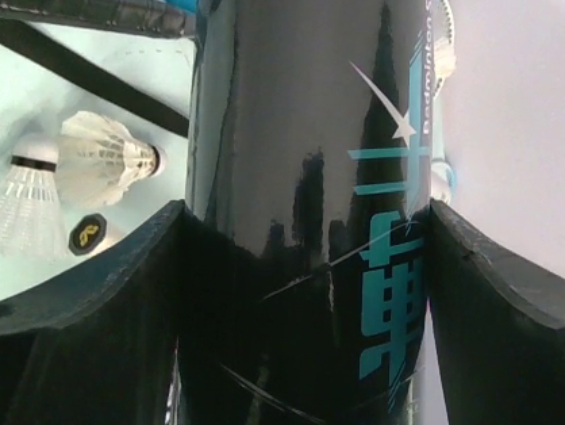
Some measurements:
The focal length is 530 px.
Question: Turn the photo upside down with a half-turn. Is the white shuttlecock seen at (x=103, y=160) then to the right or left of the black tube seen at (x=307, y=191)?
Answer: right

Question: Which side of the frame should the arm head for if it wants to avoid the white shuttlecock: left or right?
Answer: right

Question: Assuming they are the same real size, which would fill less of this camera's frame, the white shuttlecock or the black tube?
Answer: the white shuttlecock

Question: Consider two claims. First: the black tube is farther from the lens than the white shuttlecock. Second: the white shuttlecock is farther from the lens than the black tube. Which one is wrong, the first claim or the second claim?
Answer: the first claim

